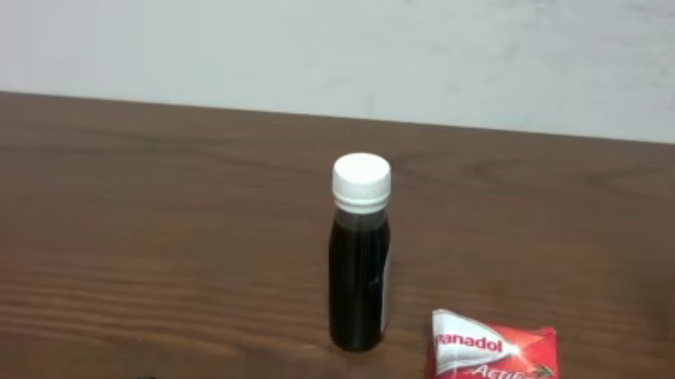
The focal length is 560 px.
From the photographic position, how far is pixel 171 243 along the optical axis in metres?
0.422

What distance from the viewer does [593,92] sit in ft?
1.793

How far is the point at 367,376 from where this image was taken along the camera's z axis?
31.0 cm

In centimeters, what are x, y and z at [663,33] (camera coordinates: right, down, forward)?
(31.7, -15.3, 50.5)

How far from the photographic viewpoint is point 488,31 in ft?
1.757

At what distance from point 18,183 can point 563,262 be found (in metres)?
0.441

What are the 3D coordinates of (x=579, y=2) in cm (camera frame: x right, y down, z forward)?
(23.0, -17.8, 50.6)

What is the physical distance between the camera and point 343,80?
1.923ft

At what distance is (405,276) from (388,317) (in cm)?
4.4

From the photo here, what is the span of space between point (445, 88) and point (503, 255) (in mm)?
229

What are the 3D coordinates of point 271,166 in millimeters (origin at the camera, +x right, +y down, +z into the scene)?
(-57, -21, 524)

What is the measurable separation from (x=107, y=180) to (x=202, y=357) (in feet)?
0.767

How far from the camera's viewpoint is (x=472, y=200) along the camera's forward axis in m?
0.470

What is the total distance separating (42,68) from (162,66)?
0.422 ft

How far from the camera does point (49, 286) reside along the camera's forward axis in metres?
0.383

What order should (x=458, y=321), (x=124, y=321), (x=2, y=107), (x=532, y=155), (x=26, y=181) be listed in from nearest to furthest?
(x=458, y=321), (x=124, y=321), (x=26, y=181), (x=532, y=155), (x=2, y=107)

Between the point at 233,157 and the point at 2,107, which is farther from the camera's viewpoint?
the point at 2,107

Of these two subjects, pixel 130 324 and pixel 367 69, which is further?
pixel 367 69

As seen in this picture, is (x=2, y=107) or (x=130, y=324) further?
(x=2, y=107)

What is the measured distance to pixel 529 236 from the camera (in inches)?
16.64

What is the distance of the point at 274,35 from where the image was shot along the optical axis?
1.884ft

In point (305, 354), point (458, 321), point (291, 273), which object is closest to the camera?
point (458, 321)

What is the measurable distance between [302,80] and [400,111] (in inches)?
4.19
